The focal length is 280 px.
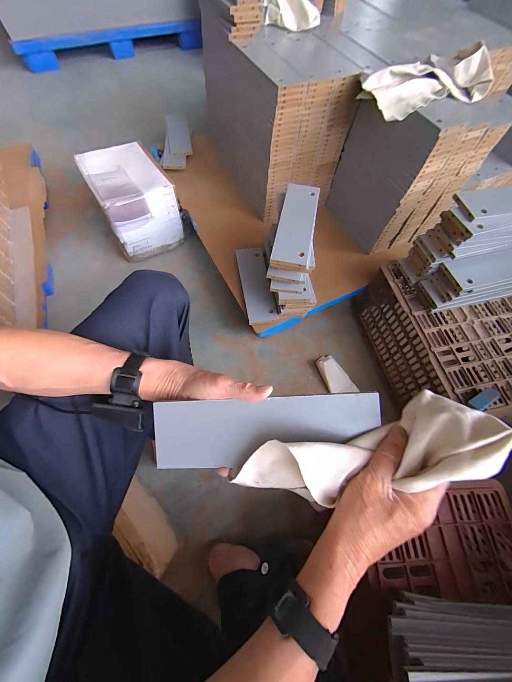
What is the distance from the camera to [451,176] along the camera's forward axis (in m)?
0.72

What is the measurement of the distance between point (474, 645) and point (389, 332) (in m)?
0.62

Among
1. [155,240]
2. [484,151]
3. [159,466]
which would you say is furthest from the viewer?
[155,240]

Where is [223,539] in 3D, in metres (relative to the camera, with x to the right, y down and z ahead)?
(-0.079, 0.483, 0.679)

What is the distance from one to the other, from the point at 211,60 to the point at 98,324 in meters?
0.94

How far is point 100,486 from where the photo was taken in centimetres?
41.2

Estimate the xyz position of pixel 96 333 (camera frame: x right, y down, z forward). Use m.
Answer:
(-0.234, -0.011, 0.410)

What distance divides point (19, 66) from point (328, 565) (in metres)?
2.57

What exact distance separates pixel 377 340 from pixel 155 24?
6.703ft

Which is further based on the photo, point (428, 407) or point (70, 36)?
point (70, 36)

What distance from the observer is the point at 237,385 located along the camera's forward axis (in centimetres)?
32.4

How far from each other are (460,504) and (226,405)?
0.51 meters

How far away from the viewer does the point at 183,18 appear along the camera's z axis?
5.000ft

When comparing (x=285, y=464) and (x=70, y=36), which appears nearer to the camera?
(x=285, y=464)

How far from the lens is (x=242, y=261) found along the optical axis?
0.86 m

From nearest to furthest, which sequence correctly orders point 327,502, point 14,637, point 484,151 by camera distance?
point 14,637 < point 327,502 < point 484,151

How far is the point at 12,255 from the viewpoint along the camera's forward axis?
81.9cm

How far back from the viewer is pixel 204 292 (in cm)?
97.1

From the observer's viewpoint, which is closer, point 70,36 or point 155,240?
point 155,240

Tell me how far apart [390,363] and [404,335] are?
0.11m

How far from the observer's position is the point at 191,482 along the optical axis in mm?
722

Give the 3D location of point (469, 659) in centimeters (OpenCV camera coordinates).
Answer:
(24.9, 37.2, 32.6)

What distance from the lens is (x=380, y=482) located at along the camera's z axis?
0.28 m
